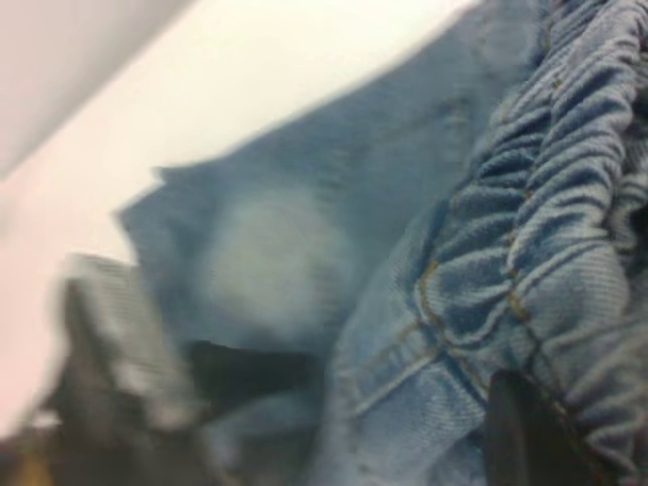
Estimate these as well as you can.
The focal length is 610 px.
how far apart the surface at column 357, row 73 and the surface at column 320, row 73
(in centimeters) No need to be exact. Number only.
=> 3
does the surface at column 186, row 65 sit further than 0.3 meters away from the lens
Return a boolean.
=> True
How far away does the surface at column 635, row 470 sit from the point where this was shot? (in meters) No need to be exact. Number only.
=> 0.11
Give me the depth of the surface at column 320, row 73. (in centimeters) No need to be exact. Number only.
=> 39
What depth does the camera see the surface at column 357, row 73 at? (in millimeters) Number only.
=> 362
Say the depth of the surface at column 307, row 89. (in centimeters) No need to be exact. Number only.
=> 39
